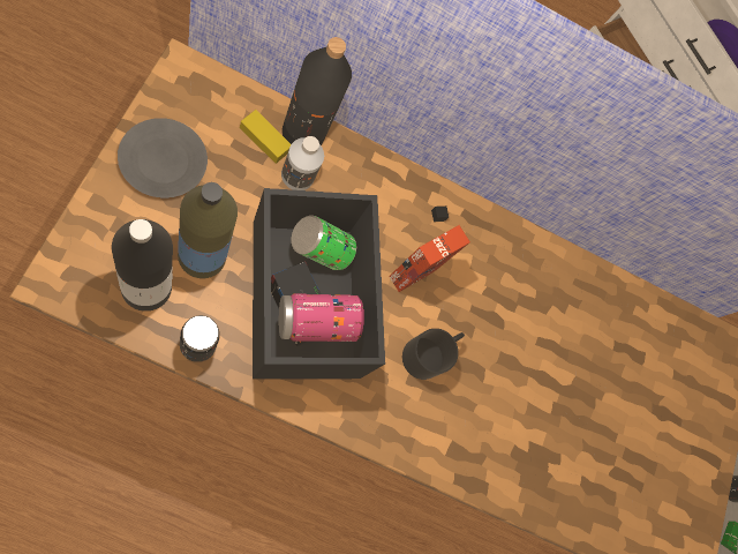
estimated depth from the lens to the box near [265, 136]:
4.6 ft
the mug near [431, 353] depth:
4.6 ft
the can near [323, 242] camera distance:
4.2 ft
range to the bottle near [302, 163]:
4.4 ft
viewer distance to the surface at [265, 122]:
4.6 ft
